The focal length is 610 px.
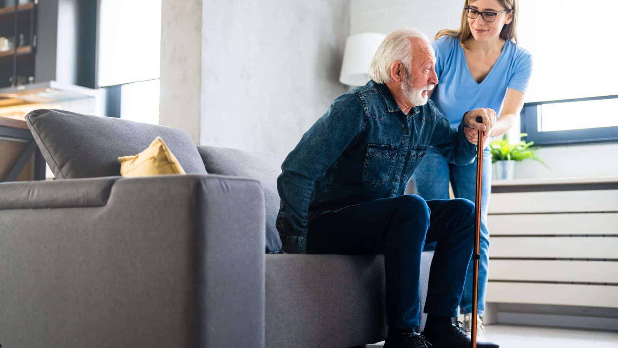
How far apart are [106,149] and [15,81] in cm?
487

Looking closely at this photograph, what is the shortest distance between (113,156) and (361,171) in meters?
0.74

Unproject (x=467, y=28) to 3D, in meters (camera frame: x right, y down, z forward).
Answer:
(0.60, -0.55, 2.32)

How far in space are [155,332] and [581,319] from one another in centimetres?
298

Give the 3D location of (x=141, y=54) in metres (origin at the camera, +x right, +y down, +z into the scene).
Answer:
(-1.44, -1.03, 5.27)

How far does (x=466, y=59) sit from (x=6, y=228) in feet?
5.46

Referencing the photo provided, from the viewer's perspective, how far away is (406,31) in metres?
1.96

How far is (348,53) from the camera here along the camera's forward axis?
14.2 feet

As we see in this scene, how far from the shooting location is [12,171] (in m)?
2.70

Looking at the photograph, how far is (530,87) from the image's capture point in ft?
13.3

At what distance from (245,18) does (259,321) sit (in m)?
2.64

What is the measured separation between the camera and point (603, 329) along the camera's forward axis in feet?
11.0

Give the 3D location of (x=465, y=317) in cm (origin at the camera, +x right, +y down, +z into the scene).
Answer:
(55, 50, 214)

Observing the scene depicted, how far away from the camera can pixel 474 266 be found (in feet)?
5.46

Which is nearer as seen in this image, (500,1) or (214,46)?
(500,1)

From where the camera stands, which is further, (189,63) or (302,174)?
(189,63)

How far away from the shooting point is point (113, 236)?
133 cm

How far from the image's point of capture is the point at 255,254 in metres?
1.34

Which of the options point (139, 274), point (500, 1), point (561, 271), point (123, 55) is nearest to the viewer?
point (139, 274)

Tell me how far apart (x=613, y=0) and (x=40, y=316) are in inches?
146

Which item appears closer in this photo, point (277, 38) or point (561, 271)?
point (561, 271)

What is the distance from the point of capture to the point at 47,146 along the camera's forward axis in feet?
5.82

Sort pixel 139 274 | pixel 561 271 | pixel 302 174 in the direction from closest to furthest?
pixel 139 274
pixel 302 174
pixel 561 271
